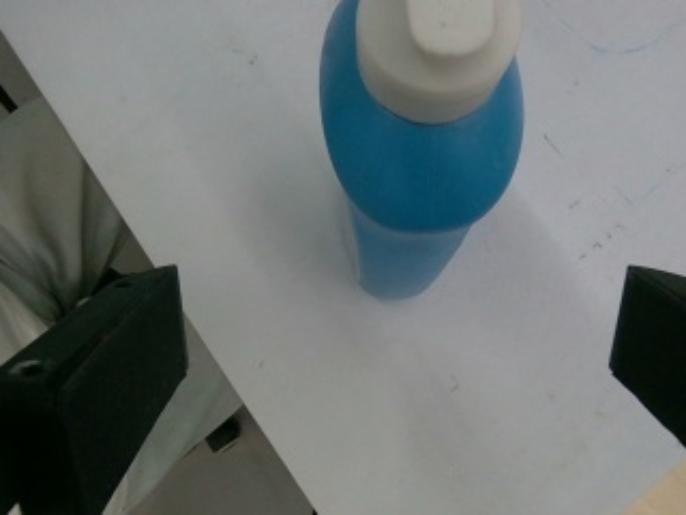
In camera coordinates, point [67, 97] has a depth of 303 mm.
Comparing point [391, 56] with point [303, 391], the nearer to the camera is point [391, 56].
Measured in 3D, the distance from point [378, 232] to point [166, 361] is 65 mm.
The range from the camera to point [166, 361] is 89 mm.
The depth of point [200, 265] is 278 mm.
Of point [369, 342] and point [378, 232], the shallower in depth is point [378, 232].
